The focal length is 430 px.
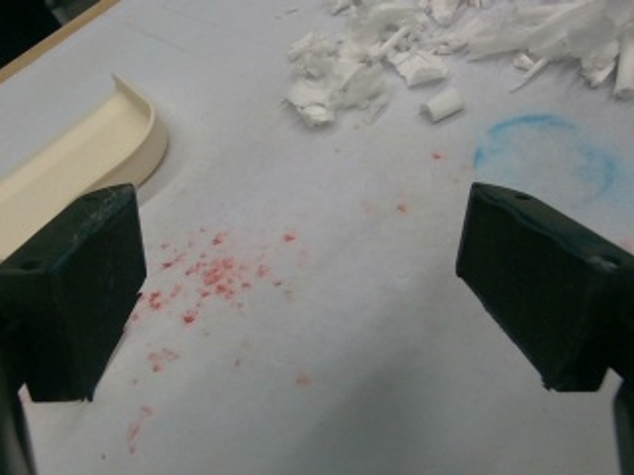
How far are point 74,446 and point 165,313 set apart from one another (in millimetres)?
55

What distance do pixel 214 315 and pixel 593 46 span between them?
181 mm

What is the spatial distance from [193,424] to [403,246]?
0.310ft

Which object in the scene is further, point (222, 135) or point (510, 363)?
point (222, 135)

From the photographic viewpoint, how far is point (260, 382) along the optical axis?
0.463 ft

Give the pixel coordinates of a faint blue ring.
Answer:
[547, 159]

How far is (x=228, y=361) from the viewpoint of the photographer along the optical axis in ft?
0.485

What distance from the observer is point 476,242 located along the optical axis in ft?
0.324

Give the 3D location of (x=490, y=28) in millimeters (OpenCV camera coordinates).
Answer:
(82, -100, 212)

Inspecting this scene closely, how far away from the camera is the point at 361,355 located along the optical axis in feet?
0.456

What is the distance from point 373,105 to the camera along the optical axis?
8.06 inches

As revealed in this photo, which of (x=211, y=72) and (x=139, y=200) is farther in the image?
(x=211, y=72)

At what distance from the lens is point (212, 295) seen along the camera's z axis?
0.165 m

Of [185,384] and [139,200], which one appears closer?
[185,384]

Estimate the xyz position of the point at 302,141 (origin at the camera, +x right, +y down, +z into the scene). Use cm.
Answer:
(-0.8, -4.5, 20.3)

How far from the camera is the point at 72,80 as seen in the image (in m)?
0.308

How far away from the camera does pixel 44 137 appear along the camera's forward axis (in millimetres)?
270
